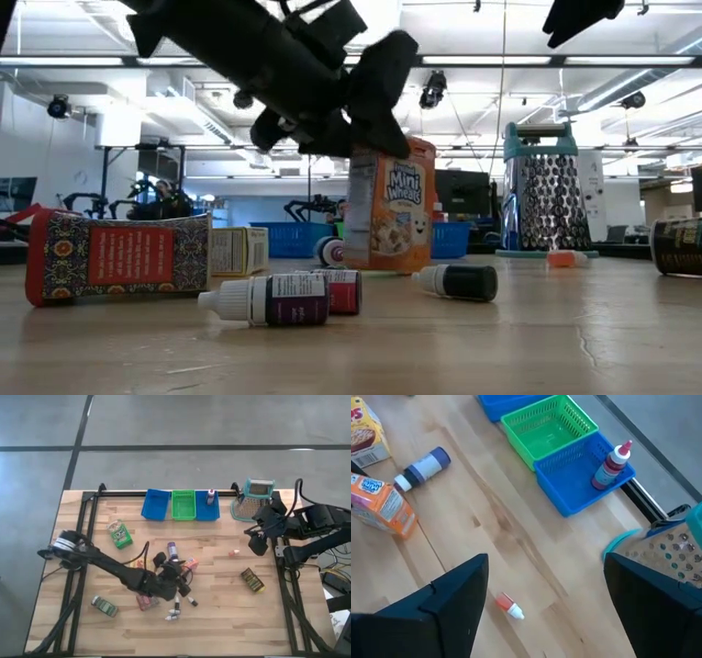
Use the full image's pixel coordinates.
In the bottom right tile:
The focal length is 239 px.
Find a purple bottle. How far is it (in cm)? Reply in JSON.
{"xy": [425, 466], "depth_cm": 39.8}
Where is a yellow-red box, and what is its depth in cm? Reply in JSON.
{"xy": [360, 428], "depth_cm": 39.7}
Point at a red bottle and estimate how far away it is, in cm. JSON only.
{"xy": [612, 464], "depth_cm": 39.0}
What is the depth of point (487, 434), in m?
0.478
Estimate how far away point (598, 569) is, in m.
0.403
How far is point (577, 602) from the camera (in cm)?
37.7
